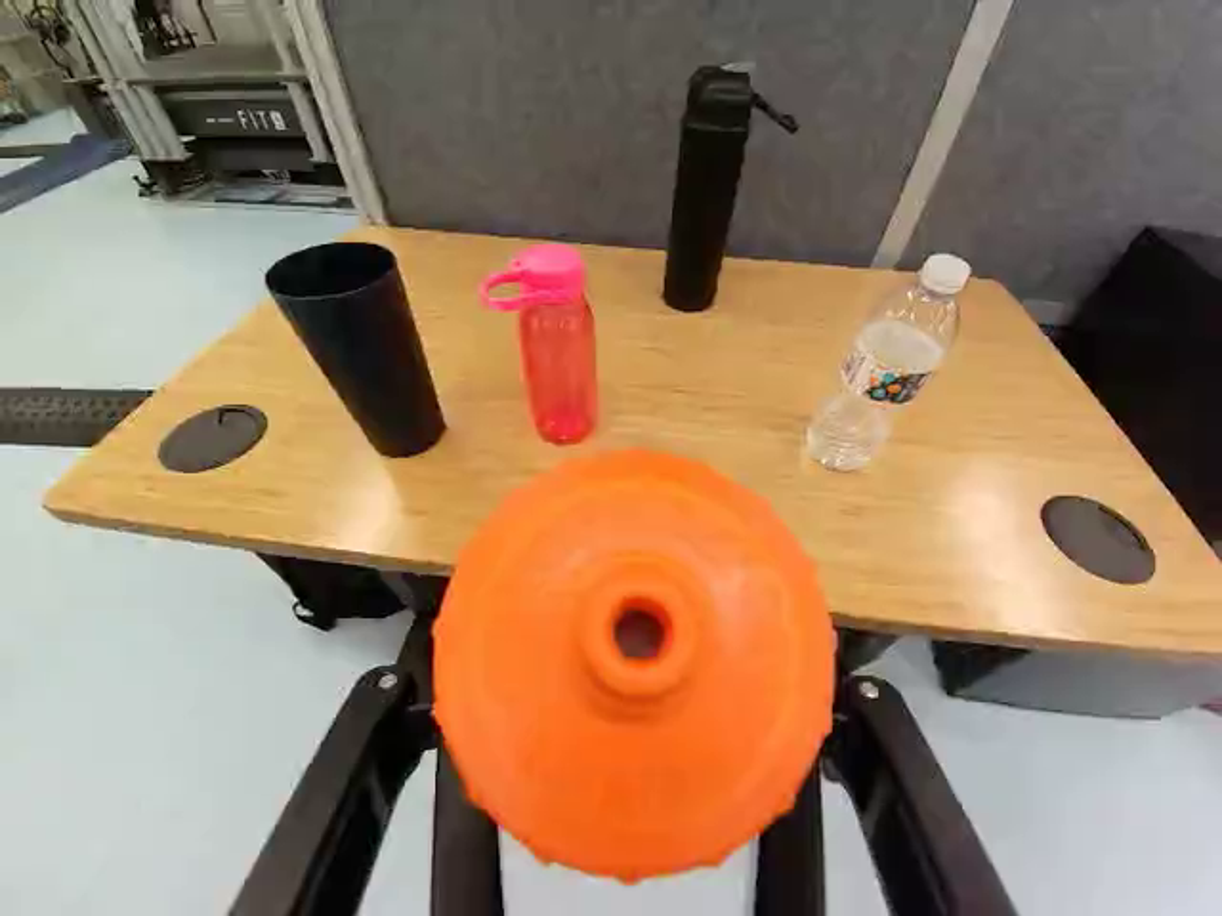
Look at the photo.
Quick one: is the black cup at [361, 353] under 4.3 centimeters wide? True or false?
false
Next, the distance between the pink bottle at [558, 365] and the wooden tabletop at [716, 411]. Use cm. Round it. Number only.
19
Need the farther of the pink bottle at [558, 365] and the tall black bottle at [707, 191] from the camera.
tall black bottle
